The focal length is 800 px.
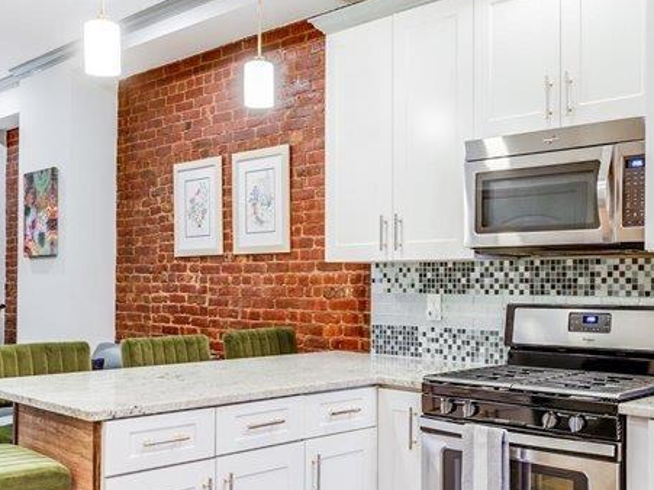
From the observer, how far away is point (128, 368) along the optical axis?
3.28 meters

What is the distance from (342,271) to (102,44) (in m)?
1.81

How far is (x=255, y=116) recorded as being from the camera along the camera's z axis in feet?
15.1

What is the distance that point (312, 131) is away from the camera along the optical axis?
4.26 m

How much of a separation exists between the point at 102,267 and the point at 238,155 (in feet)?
5.27

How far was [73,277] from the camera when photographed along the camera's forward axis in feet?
18.1

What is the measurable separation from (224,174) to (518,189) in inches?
89.6

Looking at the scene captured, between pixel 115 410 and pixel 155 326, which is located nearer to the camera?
pixel 115 410

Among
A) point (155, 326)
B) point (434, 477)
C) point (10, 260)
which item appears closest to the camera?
point (434, 477)

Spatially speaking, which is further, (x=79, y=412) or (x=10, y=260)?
(x=10, y=260)

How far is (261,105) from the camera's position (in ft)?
9.71

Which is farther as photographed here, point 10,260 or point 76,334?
point 10,260

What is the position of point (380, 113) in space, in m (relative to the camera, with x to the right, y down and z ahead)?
(0.24, -0.56, 3.50)

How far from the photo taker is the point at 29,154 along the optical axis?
5.95 meters

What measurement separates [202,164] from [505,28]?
7.78 feet

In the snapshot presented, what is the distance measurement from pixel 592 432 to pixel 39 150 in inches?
183

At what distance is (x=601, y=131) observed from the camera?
2.72 meters

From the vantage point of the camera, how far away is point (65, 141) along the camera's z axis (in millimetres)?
5597

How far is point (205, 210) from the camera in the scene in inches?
193

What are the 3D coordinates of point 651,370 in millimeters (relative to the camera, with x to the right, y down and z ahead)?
(1166, 452, 2818)

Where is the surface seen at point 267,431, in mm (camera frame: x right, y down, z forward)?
(-197, 627, 2671)

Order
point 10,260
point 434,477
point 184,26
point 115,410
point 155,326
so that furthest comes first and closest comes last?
point 10,260 → point 155,326 → point 184,26 → point 434,477 → point 115,410

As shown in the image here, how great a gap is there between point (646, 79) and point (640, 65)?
152 mm
